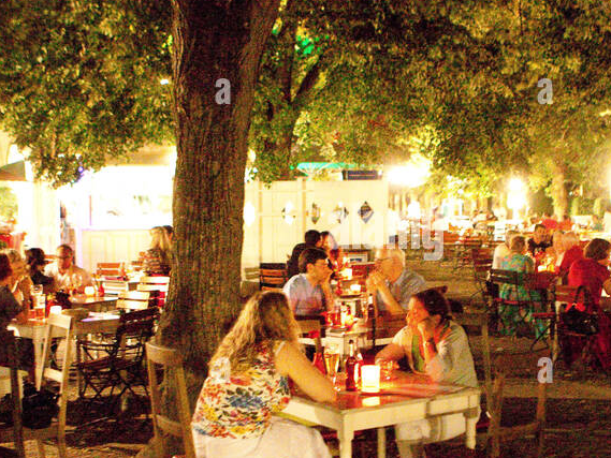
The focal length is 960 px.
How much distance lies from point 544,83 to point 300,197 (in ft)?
19.1

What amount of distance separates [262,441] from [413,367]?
166cm

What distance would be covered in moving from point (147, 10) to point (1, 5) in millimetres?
2622

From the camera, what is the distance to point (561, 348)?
38.2ft

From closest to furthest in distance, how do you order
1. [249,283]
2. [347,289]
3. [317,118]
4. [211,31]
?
[211,31], [347,289], [249,283], [317,118]

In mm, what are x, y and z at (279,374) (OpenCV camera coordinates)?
(-133, 772, 5068)

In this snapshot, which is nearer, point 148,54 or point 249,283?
point 148,54

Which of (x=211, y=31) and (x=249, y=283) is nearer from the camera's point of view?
(x=211, y=31)

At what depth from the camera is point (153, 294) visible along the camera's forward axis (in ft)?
34.0

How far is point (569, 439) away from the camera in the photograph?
7661mm

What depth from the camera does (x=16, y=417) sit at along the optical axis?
5689mm

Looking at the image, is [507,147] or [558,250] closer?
[558,250]

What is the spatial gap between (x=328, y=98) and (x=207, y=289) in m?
12.4

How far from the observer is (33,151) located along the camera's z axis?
620 inches

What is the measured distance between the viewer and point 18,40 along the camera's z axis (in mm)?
13644

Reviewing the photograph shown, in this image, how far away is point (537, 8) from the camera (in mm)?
11784

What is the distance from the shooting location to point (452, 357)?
5878 mm

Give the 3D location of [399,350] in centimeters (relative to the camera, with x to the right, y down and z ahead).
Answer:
(63, 81, 636)

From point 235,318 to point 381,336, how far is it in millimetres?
1369

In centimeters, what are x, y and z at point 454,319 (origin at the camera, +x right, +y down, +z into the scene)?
(100, 60, 636)

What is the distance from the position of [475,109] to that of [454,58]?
795 centimetres

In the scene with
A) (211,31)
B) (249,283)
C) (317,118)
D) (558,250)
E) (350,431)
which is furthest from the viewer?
(317,118)

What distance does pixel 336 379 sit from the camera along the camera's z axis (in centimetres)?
582
